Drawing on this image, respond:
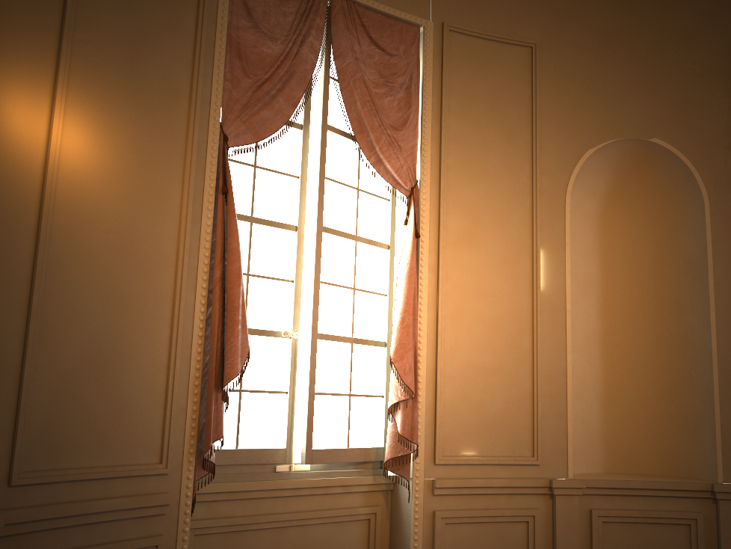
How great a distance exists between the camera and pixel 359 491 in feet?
12.7

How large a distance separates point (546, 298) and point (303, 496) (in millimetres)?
1934

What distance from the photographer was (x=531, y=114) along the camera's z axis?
14.6 feet

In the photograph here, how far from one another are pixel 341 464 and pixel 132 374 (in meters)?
1.42

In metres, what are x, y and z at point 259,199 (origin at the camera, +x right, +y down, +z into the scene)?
(-0.59, -0.42, 3.78)

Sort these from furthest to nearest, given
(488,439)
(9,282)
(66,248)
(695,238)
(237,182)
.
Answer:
(695,238) > (488,439) > (237,182) > (66,248) > (9,282)

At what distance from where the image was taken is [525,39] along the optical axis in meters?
4.52

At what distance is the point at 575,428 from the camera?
4379 millimetres

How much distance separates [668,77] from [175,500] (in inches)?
161

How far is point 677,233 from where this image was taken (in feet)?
15.0

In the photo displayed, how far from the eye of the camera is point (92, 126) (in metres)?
2.88

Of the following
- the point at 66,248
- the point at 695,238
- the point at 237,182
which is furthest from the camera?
the point at 695,238

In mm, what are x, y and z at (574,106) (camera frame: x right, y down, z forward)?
(1422, -1141, 4504)

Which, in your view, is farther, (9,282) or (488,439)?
(488,439)

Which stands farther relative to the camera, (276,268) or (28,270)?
(276,268)

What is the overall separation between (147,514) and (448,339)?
1.95m

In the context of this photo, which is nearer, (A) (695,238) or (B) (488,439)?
(B) (488,439)

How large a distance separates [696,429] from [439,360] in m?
1.82

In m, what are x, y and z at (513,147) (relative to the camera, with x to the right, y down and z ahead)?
(0.98, -0.84, 4.38)

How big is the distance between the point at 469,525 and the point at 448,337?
3.66ft

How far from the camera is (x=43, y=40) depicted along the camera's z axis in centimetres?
272

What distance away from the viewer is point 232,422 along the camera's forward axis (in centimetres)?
349

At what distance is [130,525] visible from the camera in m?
2.82
